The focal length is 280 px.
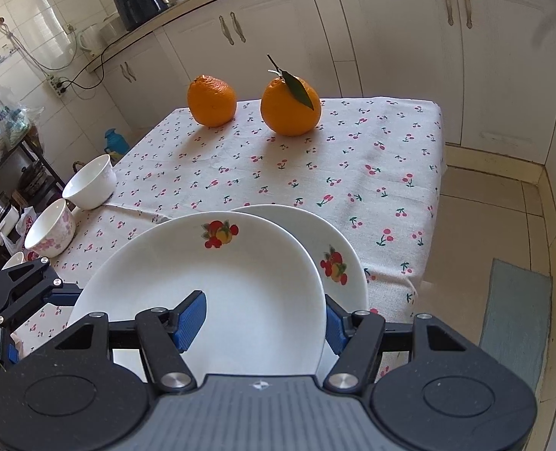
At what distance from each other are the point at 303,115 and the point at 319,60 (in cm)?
75.7

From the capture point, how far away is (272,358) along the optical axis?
0.135 m

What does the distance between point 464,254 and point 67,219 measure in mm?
990

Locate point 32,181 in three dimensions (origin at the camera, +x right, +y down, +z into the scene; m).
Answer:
(-1.389, -0.264, 1.152)

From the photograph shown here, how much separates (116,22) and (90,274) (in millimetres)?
1699

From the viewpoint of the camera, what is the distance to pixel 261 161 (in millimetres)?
354

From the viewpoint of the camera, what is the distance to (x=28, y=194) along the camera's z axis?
1156 mm

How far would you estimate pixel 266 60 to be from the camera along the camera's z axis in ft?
3.289

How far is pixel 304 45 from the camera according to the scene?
88.5 centimetres

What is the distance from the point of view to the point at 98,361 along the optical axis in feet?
0.176

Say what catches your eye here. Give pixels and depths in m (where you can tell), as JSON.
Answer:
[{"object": "tiled floor", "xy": [490, 215], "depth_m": 0.777}, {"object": "grey mat", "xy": [517, 314]}]

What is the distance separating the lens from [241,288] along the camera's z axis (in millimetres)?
172

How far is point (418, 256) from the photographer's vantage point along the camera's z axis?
21.1cm

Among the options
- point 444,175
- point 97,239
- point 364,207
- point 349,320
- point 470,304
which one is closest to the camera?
point 349,320

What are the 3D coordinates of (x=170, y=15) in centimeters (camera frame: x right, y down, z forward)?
(-44.9, -92.5, 91.9)

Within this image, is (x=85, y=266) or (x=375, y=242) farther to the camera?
(x=85, y=266)

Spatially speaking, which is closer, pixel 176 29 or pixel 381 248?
pixel 381 248

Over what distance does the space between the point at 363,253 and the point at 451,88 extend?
875mm
